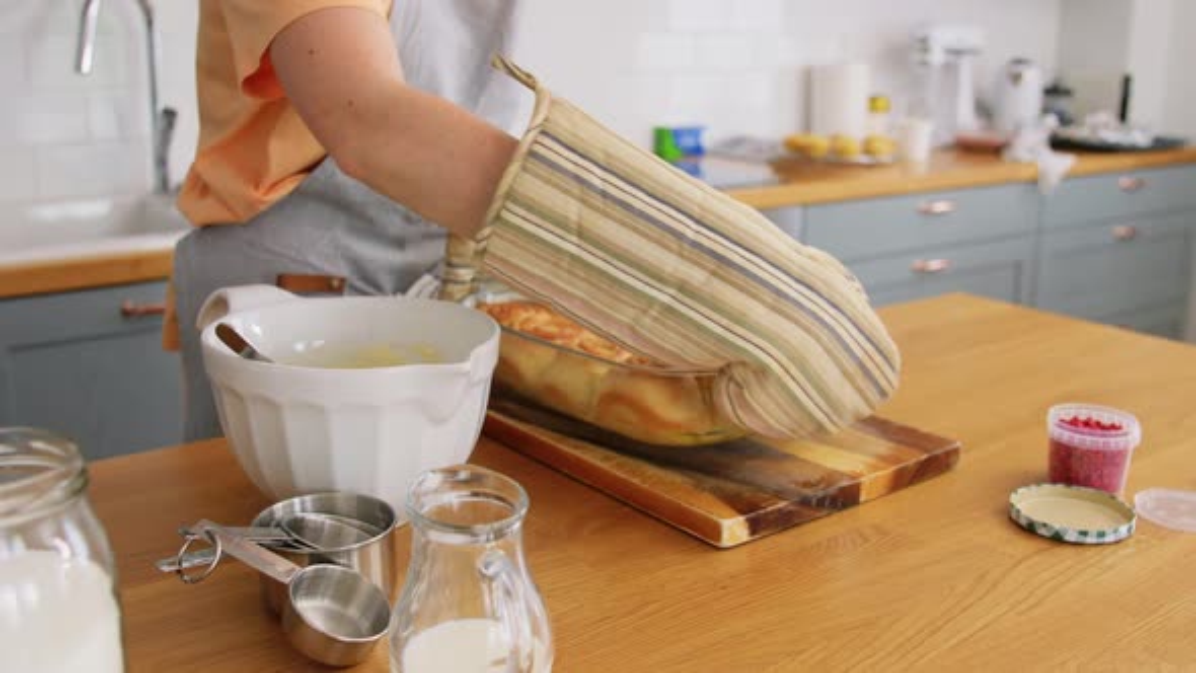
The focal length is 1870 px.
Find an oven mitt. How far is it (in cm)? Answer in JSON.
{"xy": [682, 274], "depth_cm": 121.1}
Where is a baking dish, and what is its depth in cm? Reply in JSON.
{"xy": [609, 388], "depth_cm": 140.3}
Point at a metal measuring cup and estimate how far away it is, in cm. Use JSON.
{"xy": [347, 556], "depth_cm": 114.1}
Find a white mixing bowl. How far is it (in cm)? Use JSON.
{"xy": [347, 400], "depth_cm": 119.8}
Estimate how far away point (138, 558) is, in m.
1.25
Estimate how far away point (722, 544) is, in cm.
128.7
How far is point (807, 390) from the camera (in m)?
1.28
